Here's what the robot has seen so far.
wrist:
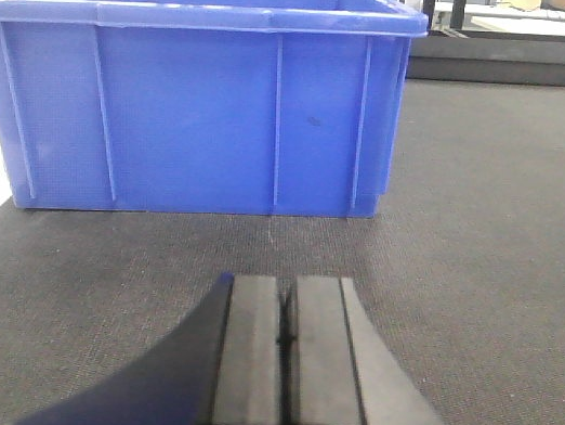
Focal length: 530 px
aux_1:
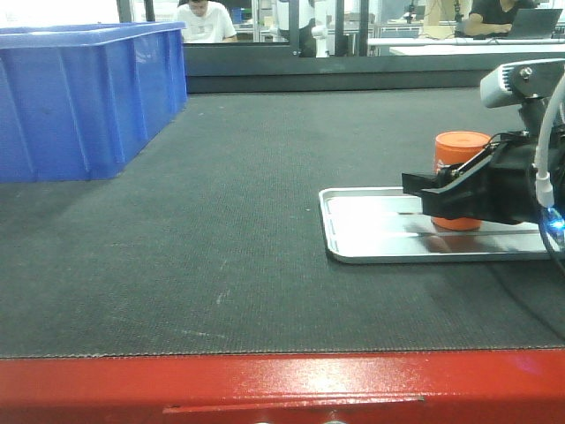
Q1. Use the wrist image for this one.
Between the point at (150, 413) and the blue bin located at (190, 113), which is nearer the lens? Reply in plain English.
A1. Should be the point at (150, 413).

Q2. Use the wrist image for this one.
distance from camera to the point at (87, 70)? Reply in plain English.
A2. About 0.399 m from the camera.

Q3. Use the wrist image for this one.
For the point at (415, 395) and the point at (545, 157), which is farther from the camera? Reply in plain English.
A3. the point at (545, 157)

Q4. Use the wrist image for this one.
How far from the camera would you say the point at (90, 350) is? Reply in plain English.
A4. It's roughly 0.305 m from the lens.

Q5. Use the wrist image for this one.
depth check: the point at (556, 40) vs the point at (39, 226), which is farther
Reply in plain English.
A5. The point at (556, 40) is deeper.

